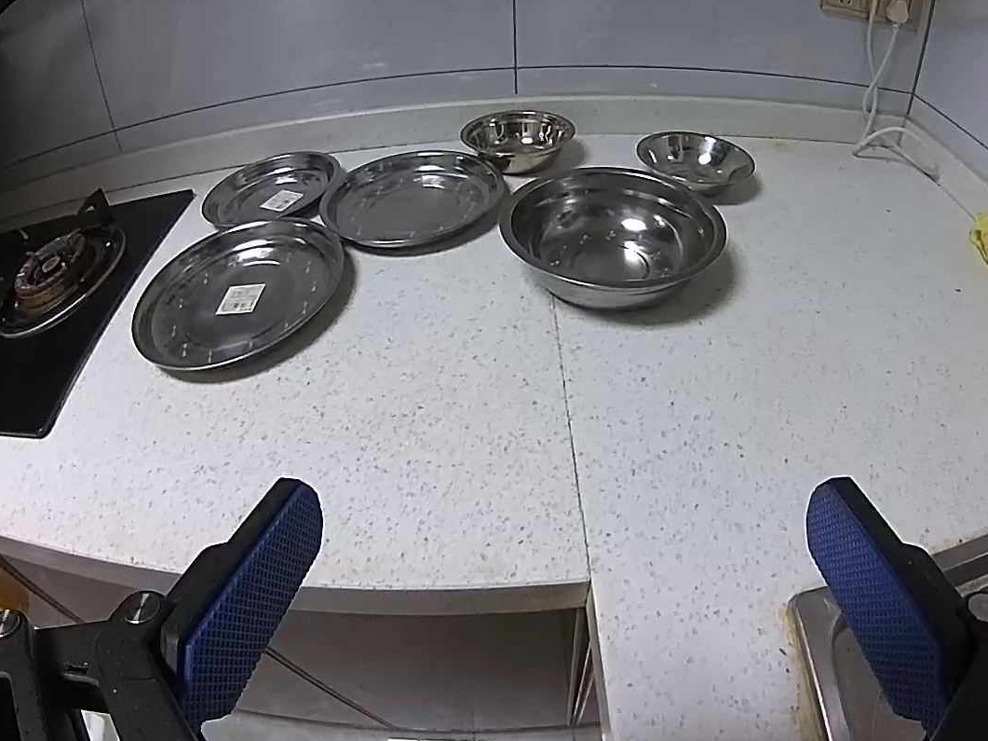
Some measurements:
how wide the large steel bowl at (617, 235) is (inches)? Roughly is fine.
Something like 7 in.

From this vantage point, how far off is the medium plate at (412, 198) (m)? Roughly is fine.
I'd estimate 0.59 m.

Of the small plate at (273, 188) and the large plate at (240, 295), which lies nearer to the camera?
Closer: the large plate

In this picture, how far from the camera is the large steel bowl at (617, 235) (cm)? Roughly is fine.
Roughly 52 cm.

